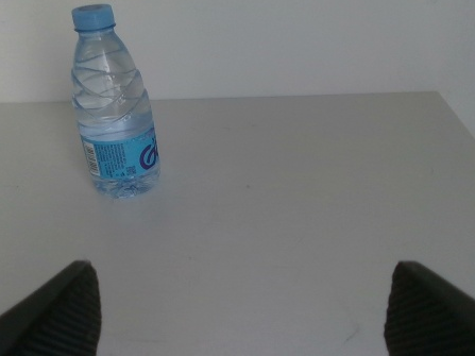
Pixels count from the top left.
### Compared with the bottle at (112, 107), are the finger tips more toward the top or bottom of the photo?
Bottom.

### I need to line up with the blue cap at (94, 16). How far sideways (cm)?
Left 10.2 centimeters.

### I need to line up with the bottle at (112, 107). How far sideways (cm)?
Left 9.3 centimeters.

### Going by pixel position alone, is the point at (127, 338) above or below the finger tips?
Below.

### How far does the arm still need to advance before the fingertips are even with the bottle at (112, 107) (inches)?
About 10.8 inches.

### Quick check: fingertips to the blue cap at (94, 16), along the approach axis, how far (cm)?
About 27.7 centimeters.

